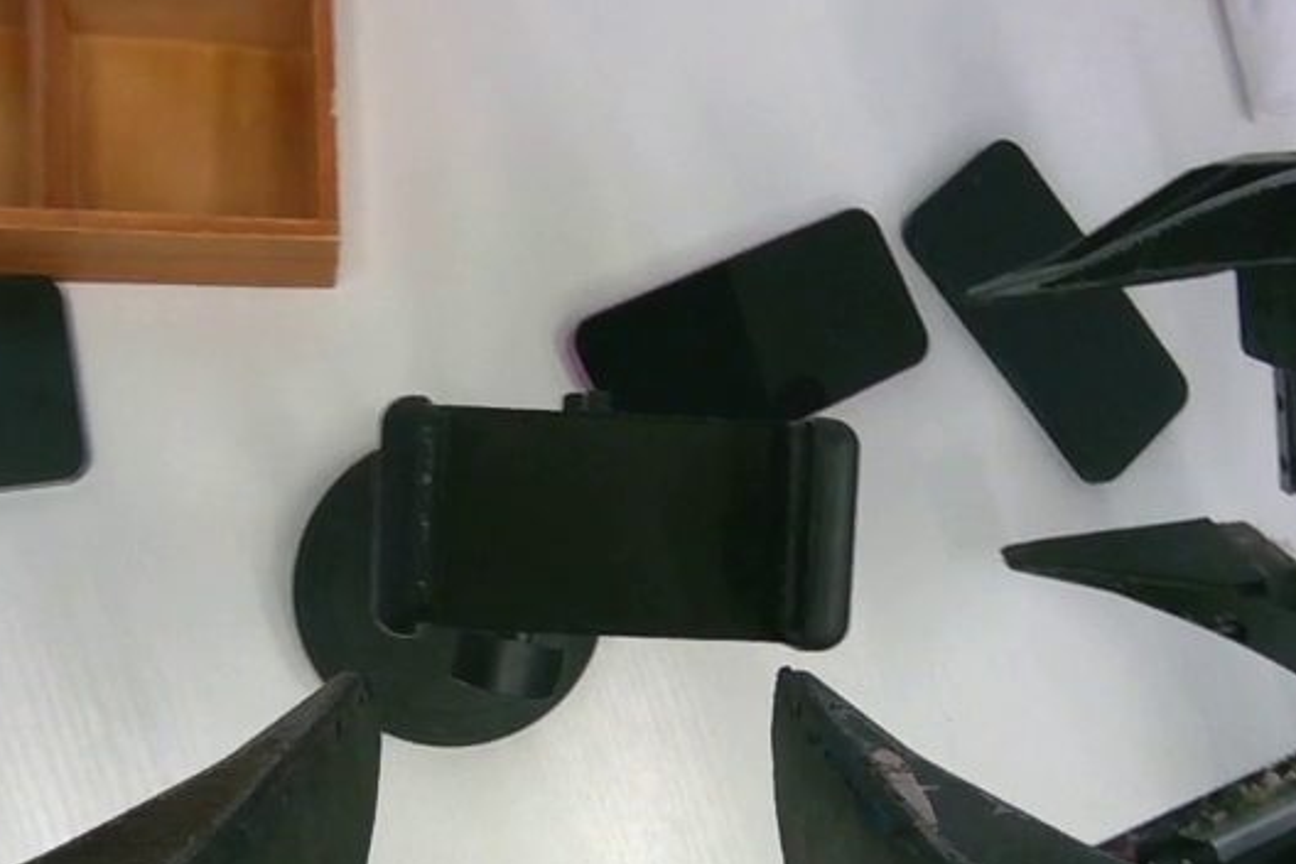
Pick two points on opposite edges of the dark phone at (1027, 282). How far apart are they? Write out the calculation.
Real span ~ 14.5 cm
Edge pixels: (950, 179), (1148, 445)
Span in the image = sqrt((1148 - 950)**2 + (445 - 179)**2) = 332 px
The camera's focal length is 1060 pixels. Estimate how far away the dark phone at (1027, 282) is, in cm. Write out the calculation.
Distance from the camera = focal length * real span / span in the image = 1060 * 14.5 / 332 = 46.3 cm
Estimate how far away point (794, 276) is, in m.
0.425
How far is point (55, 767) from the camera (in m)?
0.349
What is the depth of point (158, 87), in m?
0.370
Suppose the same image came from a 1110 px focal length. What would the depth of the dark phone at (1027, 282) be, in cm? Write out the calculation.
Distance from the camera = focal length * real span / span in the image = 1110 * 14.5 / 332 = 48.5 cm
